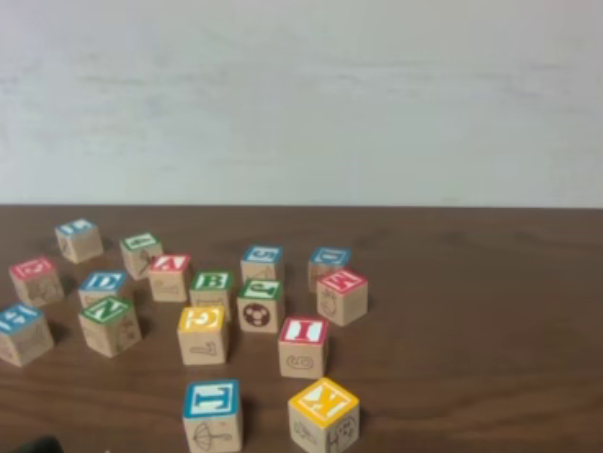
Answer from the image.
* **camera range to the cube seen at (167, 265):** 44.2 cm
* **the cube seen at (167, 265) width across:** 3.4 cm
